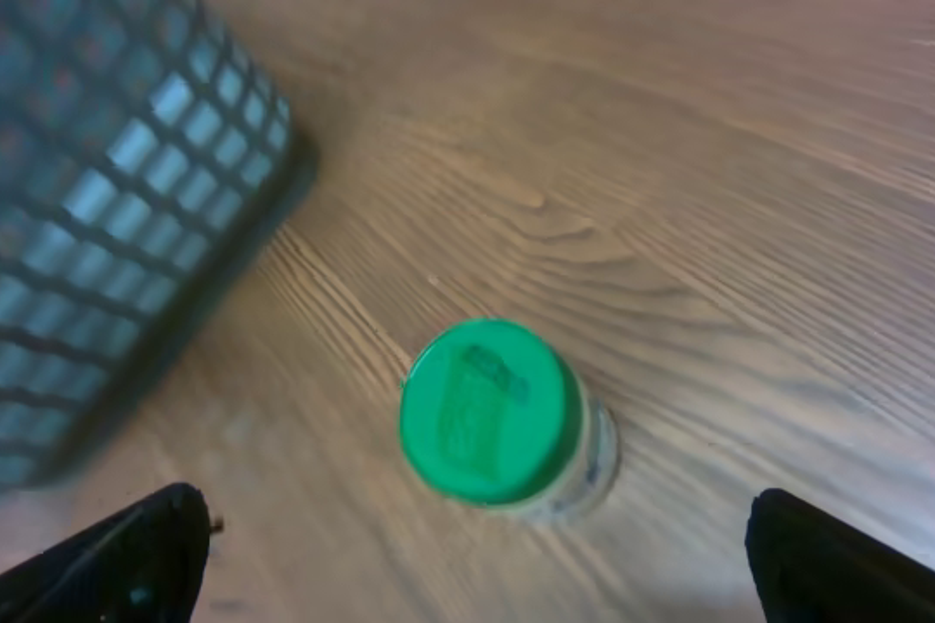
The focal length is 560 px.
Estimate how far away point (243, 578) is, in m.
0.312
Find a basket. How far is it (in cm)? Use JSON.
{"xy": [89, 225], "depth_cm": 31.8}
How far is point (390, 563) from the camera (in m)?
0.279
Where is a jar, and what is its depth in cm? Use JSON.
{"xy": [492, 416], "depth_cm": 19.3}
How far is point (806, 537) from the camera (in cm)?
7.8
